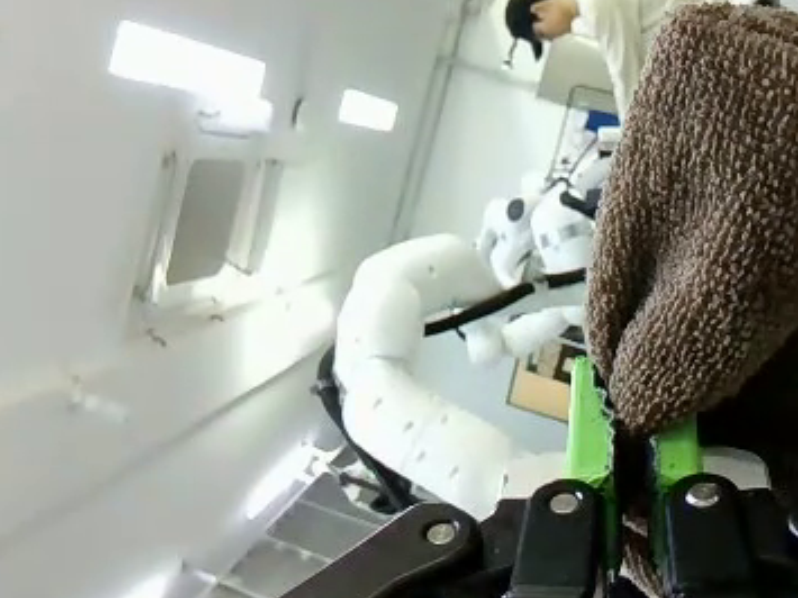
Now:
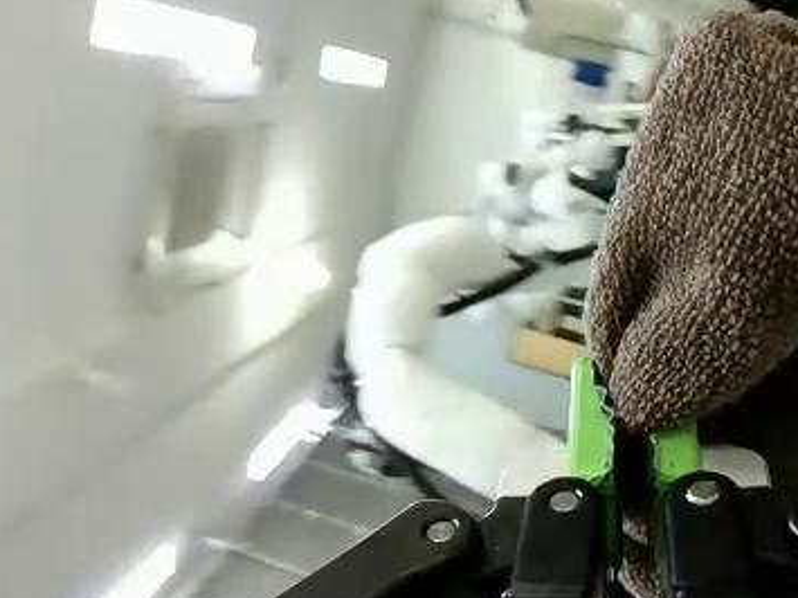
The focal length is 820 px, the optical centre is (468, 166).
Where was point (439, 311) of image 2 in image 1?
[429, 328]
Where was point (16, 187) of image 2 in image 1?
[21, 204]
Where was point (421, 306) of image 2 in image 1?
[409, 319]
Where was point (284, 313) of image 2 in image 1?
[287, 353]
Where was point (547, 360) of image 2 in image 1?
[546, 404]
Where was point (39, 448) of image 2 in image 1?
[30, 467]
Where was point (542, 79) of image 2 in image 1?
[555, 129]
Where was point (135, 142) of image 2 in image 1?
[143, 169]
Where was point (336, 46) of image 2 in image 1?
[354, 89]
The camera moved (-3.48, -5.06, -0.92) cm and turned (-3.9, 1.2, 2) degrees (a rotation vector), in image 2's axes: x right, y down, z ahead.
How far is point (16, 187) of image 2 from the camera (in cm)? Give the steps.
In image 1: (21, 204)
Lens distortion: too large to triangulate
Estimated depth ≈ 210.7 cm
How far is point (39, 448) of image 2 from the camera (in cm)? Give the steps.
In image 1: (30, 467)
Lens distortion: too large to triangulate
Estimated depth ≈ 236.0 cm
